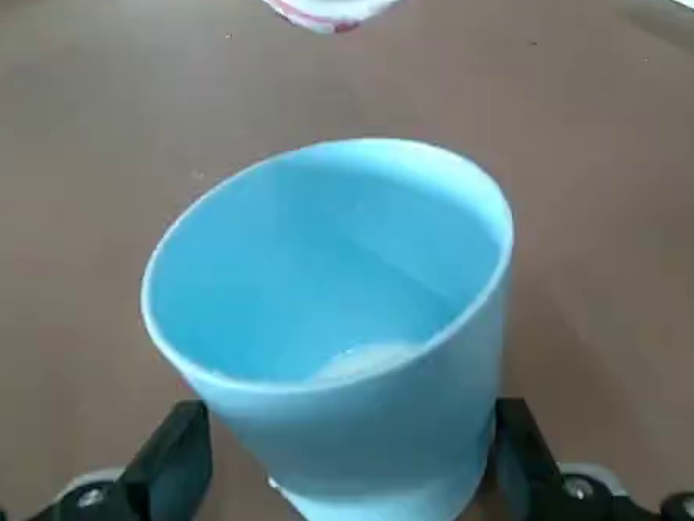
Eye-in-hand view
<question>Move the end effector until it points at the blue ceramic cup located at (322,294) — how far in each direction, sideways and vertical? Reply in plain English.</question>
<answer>It needs 0.9cm left and 3.0cm up.</answer>
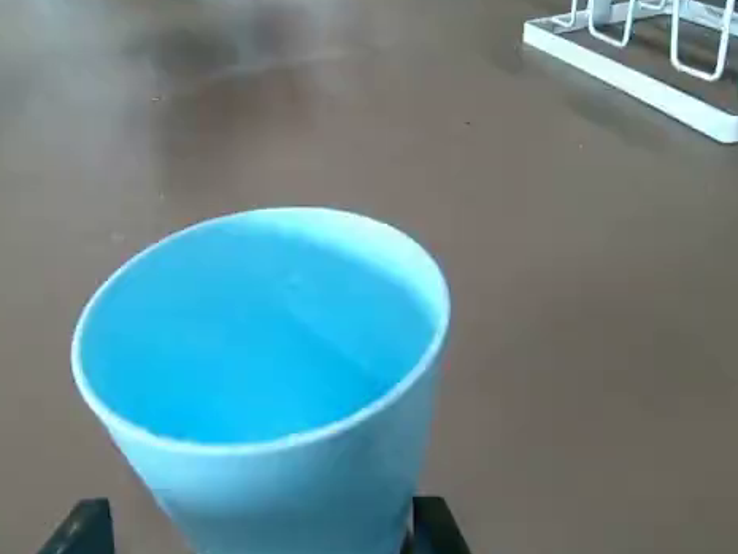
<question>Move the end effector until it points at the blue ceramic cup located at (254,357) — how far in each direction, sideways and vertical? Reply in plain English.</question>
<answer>It needs 0.4cm left and 3.5cm up.</answer>
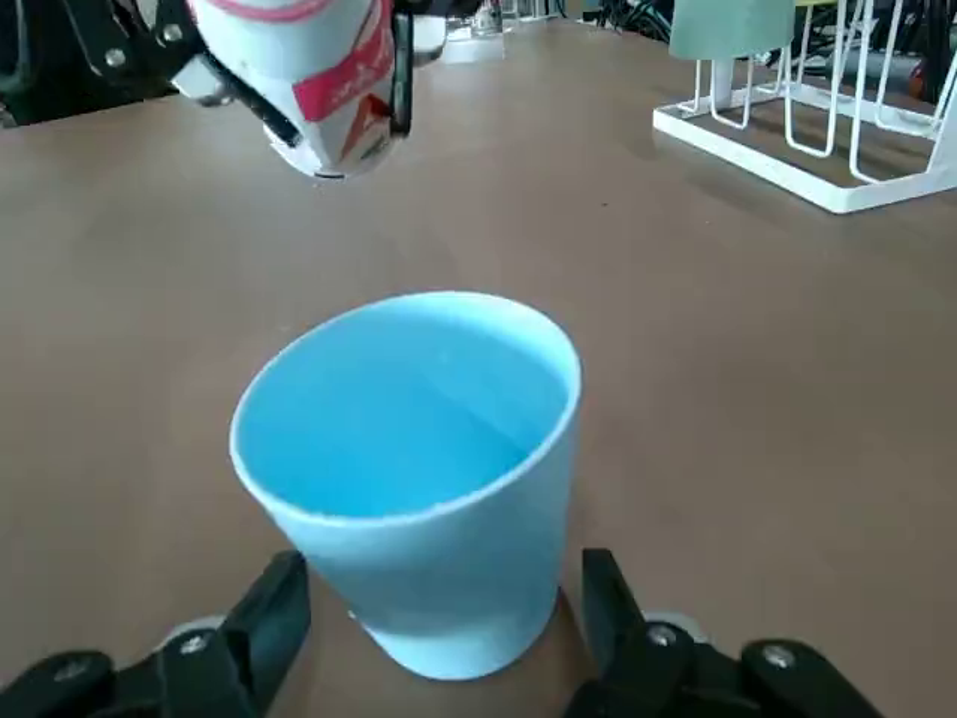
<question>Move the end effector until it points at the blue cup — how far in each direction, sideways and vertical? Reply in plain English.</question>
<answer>It needs 1.4cm left and 2.9cm up.</answer>
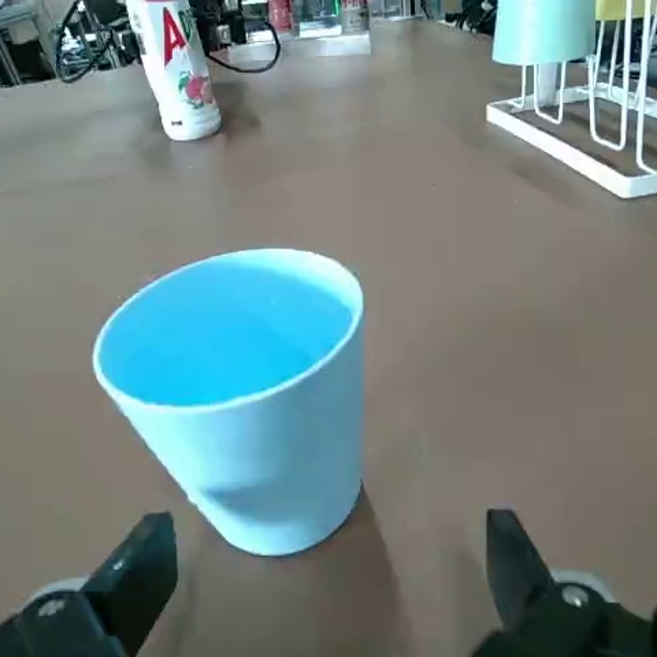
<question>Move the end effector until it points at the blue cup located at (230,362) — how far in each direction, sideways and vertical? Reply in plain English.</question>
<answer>It needs 4.0cm left and 3.9cm up.</answer>
